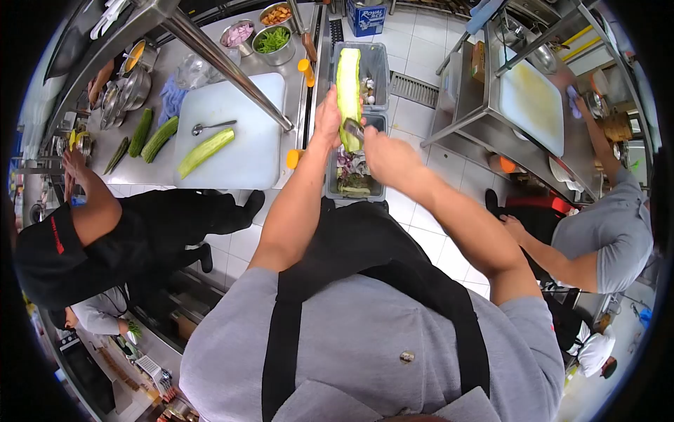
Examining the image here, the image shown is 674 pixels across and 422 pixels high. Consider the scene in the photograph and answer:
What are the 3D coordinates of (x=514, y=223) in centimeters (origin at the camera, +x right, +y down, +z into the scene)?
(63.0, 8.1, 58.5)

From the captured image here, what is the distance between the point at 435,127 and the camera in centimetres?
126.6

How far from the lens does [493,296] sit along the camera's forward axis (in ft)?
0.756

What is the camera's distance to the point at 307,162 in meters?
0.395

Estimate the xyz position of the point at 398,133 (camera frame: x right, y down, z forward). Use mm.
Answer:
(397, -458, 1373)

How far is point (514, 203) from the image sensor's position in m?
1.265

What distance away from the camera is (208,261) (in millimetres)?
1434

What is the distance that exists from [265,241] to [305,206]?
0.094 meters

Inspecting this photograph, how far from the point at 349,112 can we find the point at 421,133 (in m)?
1.092

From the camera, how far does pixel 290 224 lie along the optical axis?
1.183 ft

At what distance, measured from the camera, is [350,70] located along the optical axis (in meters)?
0.384

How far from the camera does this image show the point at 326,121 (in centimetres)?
38.5

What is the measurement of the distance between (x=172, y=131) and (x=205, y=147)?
228 mm

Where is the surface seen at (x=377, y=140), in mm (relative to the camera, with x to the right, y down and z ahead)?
(64, -102, 349)

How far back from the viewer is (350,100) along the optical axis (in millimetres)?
403
